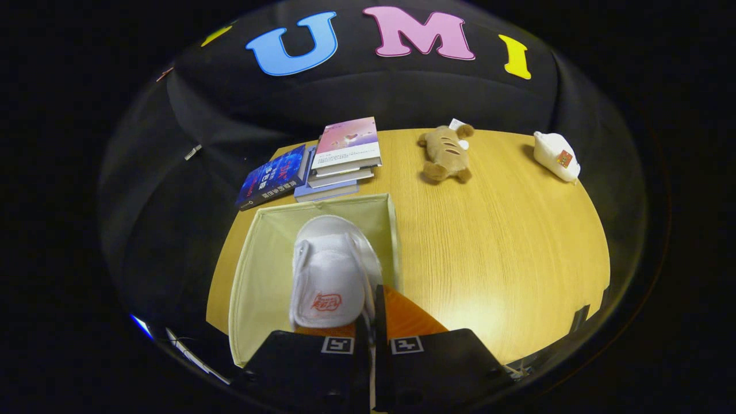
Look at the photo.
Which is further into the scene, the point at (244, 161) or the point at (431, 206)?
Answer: The point at (244, 161).
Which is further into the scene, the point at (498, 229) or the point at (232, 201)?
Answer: The point at (232, 201).
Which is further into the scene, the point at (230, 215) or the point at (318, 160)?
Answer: The point at (230, 215).
